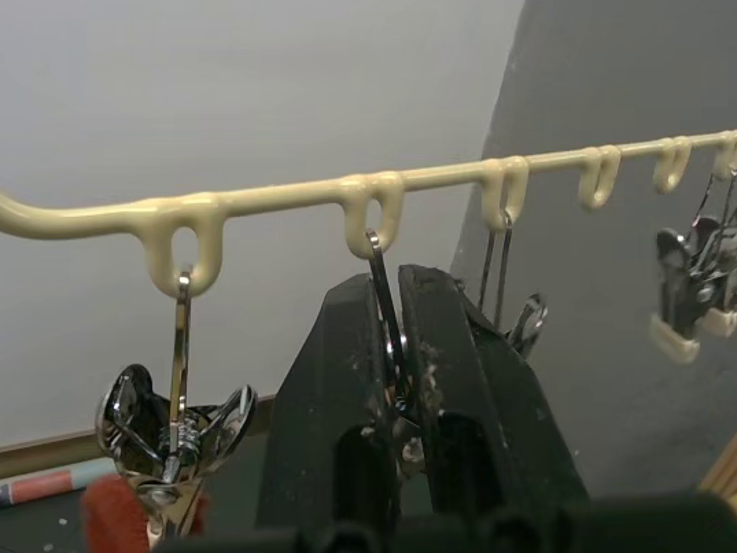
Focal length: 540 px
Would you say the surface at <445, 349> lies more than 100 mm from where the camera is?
No.
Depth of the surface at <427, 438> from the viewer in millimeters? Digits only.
67
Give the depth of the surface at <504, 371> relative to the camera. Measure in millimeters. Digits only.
73
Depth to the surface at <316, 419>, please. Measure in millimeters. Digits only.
69
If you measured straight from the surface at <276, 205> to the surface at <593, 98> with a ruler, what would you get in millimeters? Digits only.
711
